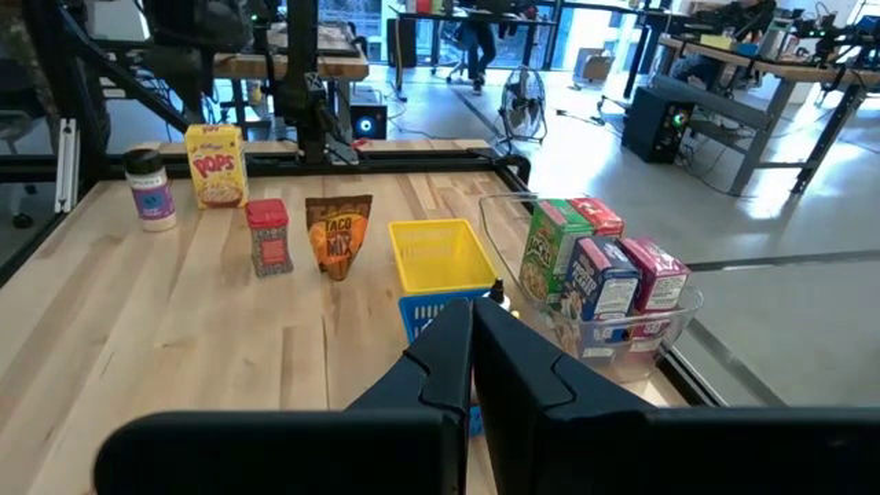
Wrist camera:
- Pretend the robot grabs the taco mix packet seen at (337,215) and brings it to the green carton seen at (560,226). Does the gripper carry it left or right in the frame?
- right
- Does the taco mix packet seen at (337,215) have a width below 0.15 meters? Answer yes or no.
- yes
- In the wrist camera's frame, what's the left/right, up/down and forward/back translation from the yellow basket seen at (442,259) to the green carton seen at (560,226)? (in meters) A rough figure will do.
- right 0.13 meters / up 0.04 meters / back 0.14 meters
